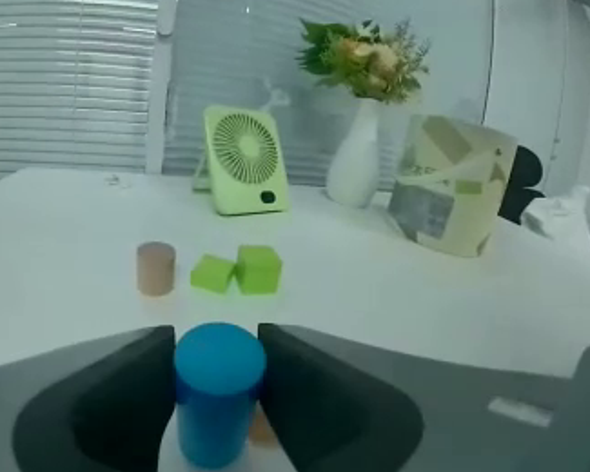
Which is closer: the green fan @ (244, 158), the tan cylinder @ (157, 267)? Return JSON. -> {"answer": "tan cylinder"}
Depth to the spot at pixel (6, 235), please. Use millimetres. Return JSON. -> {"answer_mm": 176}
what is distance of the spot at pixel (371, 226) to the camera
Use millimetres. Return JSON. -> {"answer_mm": 449}
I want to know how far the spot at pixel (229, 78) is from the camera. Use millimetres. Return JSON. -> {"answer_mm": 462}
